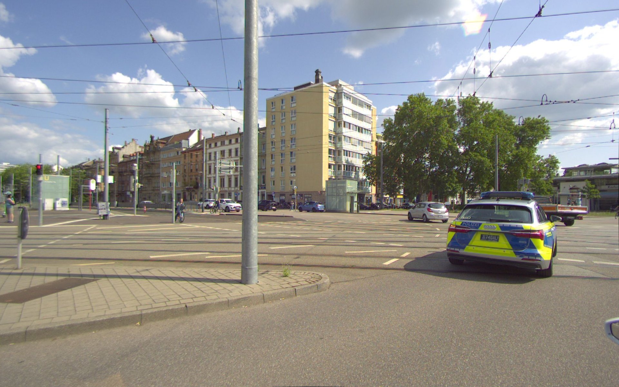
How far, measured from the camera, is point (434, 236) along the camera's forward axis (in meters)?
12.2

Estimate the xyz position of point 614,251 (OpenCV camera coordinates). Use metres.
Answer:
(8.39, 1.49, 8.81)

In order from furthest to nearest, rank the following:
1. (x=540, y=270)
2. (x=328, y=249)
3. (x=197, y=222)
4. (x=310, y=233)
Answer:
(x=197, y=222) > (x=310, y=233) > (x=328, y=249) > (x=540, y=270)

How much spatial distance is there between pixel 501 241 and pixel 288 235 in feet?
25.6

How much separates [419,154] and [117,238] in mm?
56345

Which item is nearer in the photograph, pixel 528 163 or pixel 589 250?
pixel 589 250

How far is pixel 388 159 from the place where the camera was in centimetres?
5683

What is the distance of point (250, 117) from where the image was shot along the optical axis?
4862 mm

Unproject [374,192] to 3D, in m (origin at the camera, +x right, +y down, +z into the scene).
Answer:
(14.73, -0.70, 74.70)

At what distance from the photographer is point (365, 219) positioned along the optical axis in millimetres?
22457

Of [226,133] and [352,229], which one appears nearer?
[352,229]

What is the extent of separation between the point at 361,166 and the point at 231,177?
3369 cm

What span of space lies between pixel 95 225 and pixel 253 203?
14.4 metres

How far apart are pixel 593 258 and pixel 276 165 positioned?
60.9 m

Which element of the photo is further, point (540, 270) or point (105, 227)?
point (105, 227)

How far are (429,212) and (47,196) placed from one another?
4301 cm

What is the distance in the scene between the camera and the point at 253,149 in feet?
16.5

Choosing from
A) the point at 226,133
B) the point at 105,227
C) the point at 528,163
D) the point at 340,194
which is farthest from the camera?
the point at 226,133

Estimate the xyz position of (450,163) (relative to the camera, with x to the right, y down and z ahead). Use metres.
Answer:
(24.37, -5.56, 55.71)

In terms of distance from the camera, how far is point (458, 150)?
2487 inches

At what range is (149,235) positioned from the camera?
11819 mm

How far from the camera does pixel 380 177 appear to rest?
55421 mm

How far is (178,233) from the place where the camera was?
12.4 m
